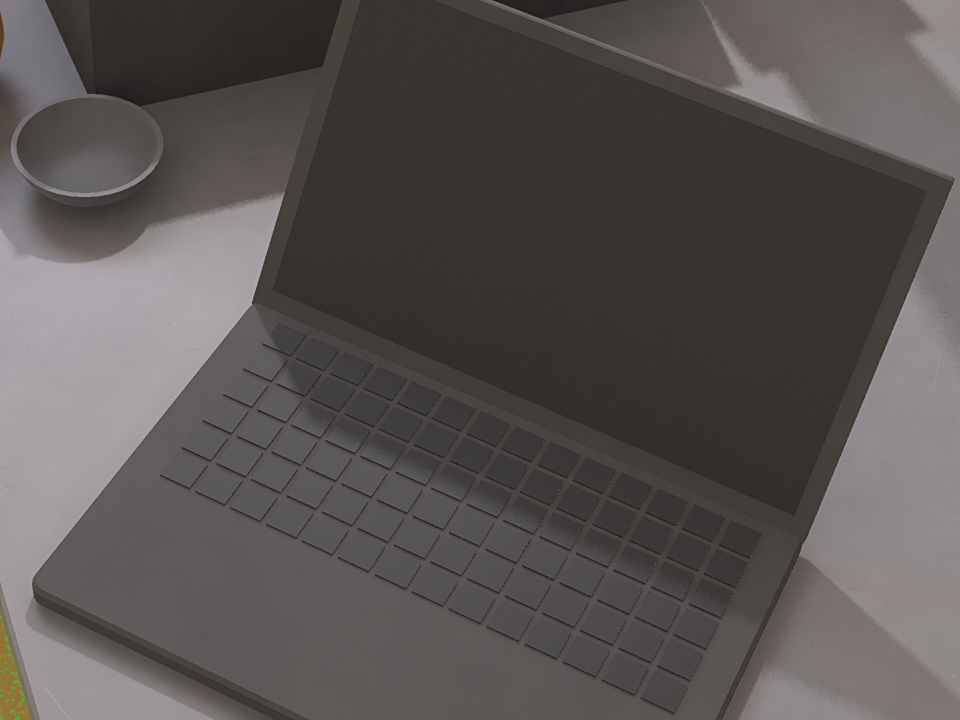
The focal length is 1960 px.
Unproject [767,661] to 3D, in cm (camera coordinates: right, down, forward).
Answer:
(13.2, 13.8, 89.9)

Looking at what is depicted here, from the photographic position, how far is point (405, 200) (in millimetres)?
960

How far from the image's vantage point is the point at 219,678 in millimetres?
854

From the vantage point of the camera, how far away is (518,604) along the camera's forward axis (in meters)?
0.89

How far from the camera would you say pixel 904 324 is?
104.6 cm

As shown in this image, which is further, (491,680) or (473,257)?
(473,257)

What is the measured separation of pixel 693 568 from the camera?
0.91 metres

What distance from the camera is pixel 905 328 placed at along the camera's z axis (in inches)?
41.11

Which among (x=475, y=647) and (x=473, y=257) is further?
(x=473, y=257)

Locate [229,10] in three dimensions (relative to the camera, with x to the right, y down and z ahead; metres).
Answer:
(-0.138, -0.192, 1.079)

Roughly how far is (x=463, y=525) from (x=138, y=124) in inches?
12.20

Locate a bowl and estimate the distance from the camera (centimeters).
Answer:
[87,149], 107.1 centimeters

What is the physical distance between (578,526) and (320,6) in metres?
0.36

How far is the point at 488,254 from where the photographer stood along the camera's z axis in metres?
0.95

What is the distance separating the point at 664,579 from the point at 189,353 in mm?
267

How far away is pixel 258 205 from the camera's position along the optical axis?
3.481 feet

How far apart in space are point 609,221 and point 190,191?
0.26 metres
